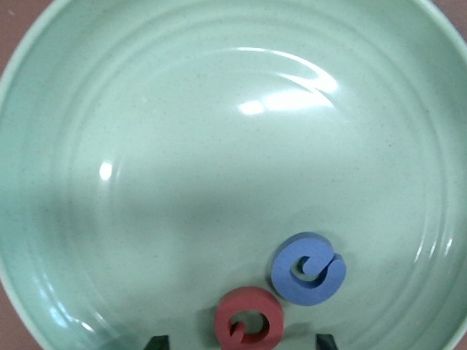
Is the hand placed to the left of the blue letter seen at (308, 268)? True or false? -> True.
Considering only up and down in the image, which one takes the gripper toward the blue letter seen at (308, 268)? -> Up.
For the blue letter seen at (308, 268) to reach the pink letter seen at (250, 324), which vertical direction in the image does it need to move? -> Down.
